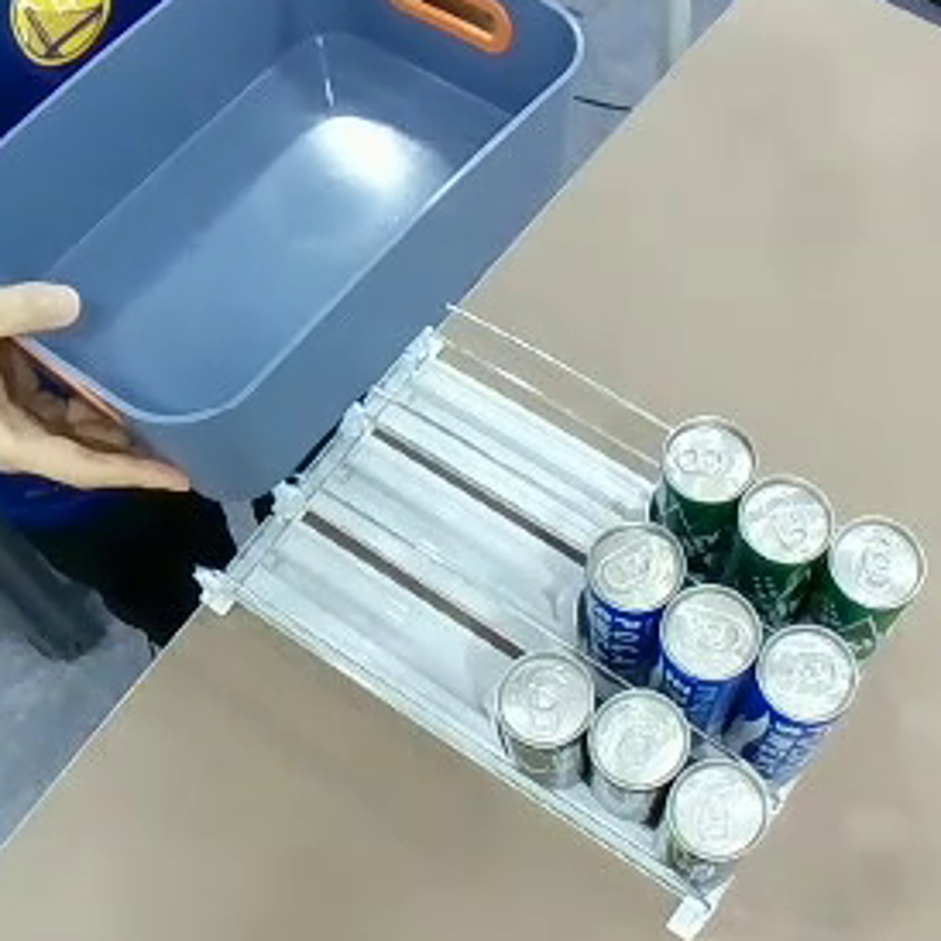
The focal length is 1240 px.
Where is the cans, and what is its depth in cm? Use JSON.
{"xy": [709, 654], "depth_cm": 60.7}
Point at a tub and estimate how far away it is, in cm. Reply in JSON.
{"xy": [255, 166], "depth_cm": 62.8}
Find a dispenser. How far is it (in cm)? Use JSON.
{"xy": [417, 523], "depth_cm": 80.3}
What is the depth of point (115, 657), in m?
1.769
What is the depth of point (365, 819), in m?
0.749
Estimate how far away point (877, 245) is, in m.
0.833
